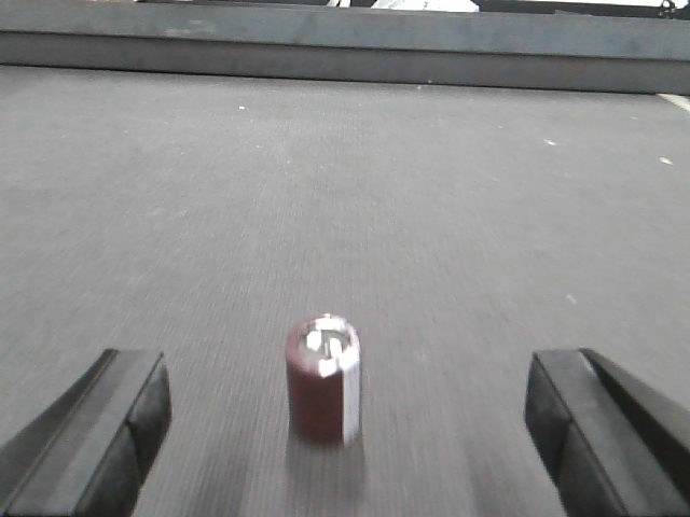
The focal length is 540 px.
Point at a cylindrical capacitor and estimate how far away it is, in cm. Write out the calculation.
Position in the image: (321, 347)
Endpoints: (288, 380), (360, 378)
Apparent size = sqrt((360 - 288)**2 + (380 - 378)**2) = 72 px
Actual size ~ 2.9 cm
Depth = focal length * actual size / apparent size = 540 * 2.9 / 72 = 21.8 cm
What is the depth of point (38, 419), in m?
0.09
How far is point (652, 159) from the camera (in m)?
0.50
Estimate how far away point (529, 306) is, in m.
0.31
